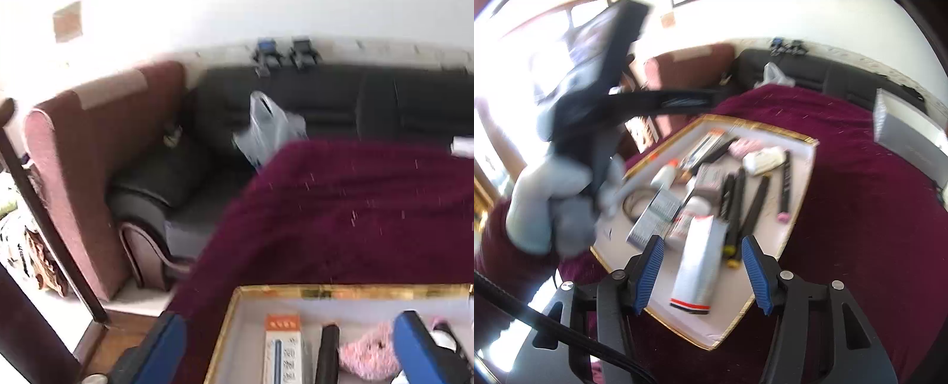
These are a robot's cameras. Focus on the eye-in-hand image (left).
camera range to the pink fluffy toy near [366, 352] ... 19.4 cm
viewer distance to point [220, 109] ... 147.9 cm
range to point [61, 14] ... 175.5 cm
camera range to the worktop near [391, 218] ... 38.9 cm
